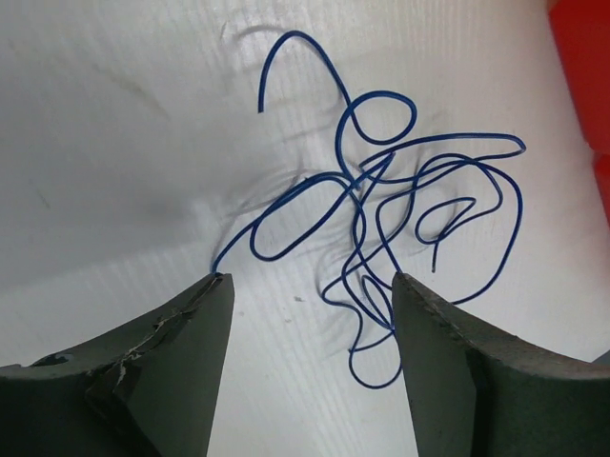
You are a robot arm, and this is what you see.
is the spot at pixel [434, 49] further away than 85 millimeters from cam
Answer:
Yes
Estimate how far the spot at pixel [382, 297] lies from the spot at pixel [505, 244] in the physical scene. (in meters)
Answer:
0.094 meters or so.
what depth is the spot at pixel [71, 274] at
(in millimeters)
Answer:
That's 157 millimeters.
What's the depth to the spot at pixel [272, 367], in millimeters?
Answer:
The depth is 224 millimeters.
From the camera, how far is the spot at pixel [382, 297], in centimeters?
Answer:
Approximately 23.5 centimeters.
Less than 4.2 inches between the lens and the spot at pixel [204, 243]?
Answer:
No
